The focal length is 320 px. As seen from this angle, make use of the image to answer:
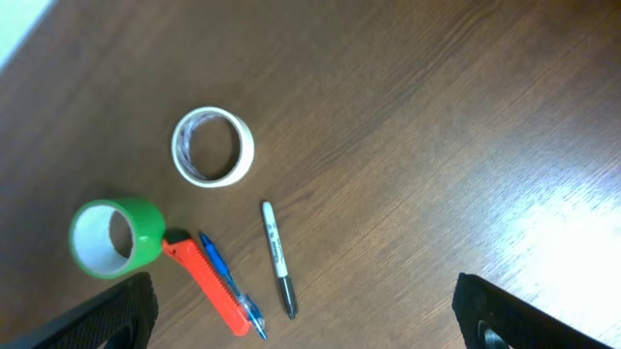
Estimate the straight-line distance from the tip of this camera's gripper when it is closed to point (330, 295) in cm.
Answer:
28.4

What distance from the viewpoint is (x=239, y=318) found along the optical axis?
368 mm

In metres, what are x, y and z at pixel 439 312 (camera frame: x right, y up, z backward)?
(0.142, -0.151, -0.338)

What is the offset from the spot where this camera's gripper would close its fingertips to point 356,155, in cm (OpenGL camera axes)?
(5.5, 5.5, -25.7)

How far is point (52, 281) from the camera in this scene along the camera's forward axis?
1.381 feet

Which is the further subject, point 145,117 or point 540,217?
point 145,117

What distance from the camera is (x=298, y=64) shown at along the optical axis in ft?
1.189

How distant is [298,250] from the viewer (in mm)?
364

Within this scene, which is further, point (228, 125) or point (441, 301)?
point (228, 125)

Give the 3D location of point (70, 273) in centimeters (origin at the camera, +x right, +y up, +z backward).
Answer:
(-31.7, -13.4, -41.6)

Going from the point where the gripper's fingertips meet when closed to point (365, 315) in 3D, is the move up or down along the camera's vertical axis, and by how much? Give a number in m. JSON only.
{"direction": "down", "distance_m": 0.124}

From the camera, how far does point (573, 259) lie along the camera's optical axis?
31.6 centimetres

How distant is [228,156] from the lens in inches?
14.84

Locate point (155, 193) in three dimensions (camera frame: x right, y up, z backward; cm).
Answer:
(-19.1, -2.5, -39.4)

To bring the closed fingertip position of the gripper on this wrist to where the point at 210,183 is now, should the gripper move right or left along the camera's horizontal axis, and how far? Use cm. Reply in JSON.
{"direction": "left", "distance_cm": 11.0}

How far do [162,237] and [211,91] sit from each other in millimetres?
189

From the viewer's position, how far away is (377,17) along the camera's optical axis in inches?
13.67

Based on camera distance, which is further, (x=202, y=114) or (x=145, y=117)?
(x=145, y=117)

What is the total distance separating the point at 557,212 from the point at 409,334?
7.86 inches

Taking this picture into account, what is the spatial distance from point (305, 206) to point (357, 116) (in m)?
0.117

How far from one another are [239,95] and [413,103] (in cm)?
20.0

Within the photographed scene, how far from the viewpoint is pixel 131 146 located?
1.310 feet

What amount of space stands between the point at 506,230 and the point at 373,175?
0.149 meters

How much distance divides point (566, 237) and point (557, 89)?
15.1 cm

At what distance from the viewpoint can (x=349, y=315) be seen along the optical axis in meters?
0.354
